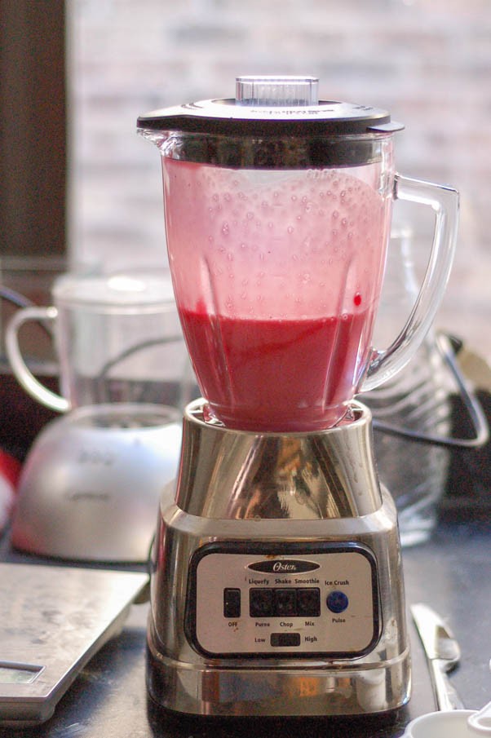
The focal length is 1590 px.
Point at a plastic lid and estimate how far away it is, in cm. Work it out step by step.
Position in the image: (272, 112)
Edge pixels: (139, 117), (389, 114)
Size in pixels = sqrt((389 - 139)^2 + (117 - 114)^2) = 250 px
Real size ≈ 14.1 cm
Distance = focal length * real size / size in pixels = 1590 * 14.1 / 250 = 89.7 cm
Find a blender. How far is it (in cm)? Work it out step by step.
Position in the image: (285, 404)
Edge pixels: (275, 713), (289, 77)
Size in pixels = sqrt((289 - 275)^2 + (713 - 77)^2) = 636 px
Real size ≈ 37.0 cm
Distance = focal length * real size / size in pixels = 1590 * 37.0 / 636 = 92.5 cm
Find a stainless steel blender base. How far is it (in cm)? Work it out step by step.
Position in the image: (279, 580)
Edge pixels: (276, 435), (279, 714)
Size in pixels = sqrt((279 - 276)^2 + (714 - 435)^2) = 279 px
Real size ≈ 16.2 cm
Distance = focal length * real size / size in pixels = 1590 * 16.2 / 279 = 92.3 cm
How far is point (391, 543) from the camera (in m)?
0.938
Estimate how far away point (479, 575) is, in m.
1.185
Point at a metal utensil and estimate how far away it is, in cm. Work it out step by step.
Position in the image: (438, 654)
Edge pixels: (424, 604), (453, 709)
Size in pixels = sqrt((453 - 424)^2 + (709 - 604)^2) = 109 px
Real size ≈ 7.0 cm
Distance = focal length * real size / size in pixels = 1590 * 7.0 / 109 = 102.1 cm
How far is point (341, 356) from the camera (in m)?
0.948
